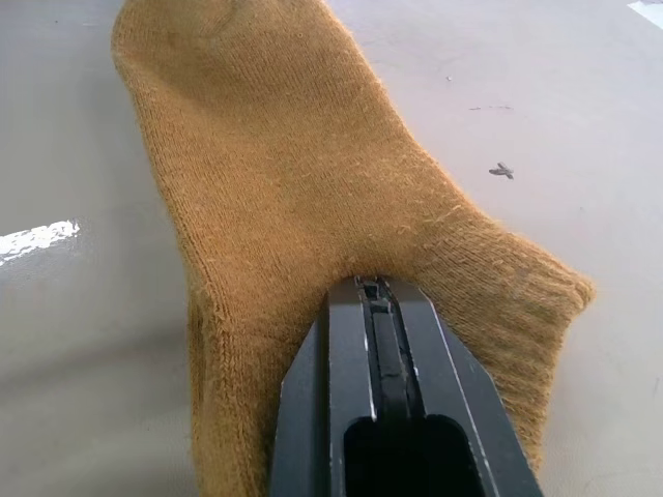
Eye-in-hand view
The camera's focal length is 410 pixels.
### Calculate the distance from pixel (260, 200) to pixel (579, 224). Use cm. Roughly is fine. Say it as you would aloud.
eleven centimetres

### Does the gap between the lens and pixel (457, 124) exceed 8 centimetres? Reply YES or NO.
YES

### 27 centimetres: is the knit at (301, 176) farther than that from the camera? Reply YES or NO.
NO

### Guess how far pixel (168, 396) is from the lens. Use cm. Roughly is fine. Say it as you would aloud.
nine centimetres

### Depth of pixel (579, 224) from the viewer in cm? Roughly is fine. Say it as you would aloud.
fourteen centimetres

